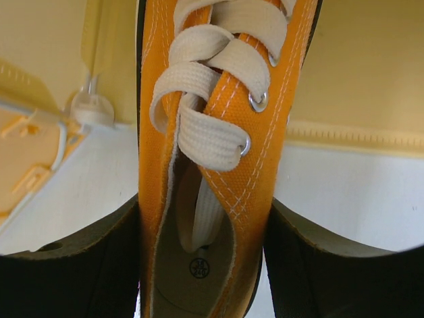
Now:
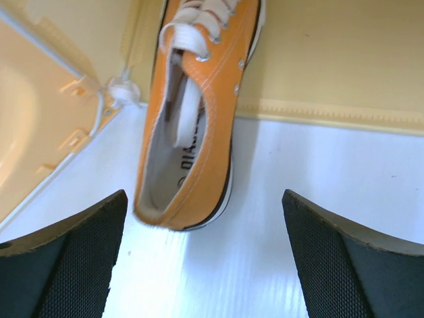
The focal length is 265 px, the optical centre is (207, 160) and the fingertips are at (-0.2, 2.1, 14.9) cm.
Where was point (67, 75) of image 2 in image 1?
[9, 115]
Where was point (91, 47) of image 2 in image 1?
[41, 64]
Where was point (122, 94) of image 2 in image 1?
[91, 118]
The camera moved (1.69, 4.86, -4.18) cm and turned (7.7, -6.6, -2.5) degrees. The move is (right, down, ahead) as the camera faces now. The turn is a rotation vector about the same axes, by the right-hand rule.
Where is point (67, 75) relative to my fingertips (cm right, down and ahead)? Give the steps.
Same point in image 1: (9, 115)
Lens distortion: small
With the camera's turn undone = (9, 115) rotated by (-7.7, 6.6, 2.5) degrees = (57, 146)
Disparity in y = 146 - 75 = 71 px
Pixels from centre = 146 - 160 = -14 px
Depth = (focal length × move down - pixels from centre × move ahead) / disparity = (265 × 4.86 - (-14) × (-4.18)) / 71 = (1287.9 - 58.52) / 71 = 1229.38 / 71 = 17.3 cm
Right of the camera ≈ -9.3 cm
Down from the camera ≈ -5.6 cm
Offset = (right, down, depth) - fingertips = (-9.3, -5.6, 17.3) - (-0.2, 2.1, 14.9) = (-9.1, -7.7, 2.4) cm
Between the fingers? no
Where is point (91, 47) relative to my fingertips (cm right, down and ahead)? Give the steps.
Same point in image 1: (41, 64)
Lens distortion: small
With the camera's turn undone = (41, 64) rotated by (-7.7, 6.6, 2.5) degrees = (89, 101)
Disparity in y = 101 - 47 = 54 px
Pixels from centre = 101 - 160 = -59 px
Depth = (focal length × move down - pixels from centre × move ahead) / disparity = (265 × 4.86 - (-59) × (-4.18)) / 54 = (1287.9 - 246.62) / 54 = 1041.28 / 54 = 19.3 cm
Right of the camera ≈ -8.6 cm
Down from the camera ≈ -8.3 cm
Offset = (right, down, depth) - fingertips = (-8.6, -8.3, 19.3) - (-0.2, 2.1, 14.9) = (-8.4, -10.4, 4.4) cm
Between the fingers? no
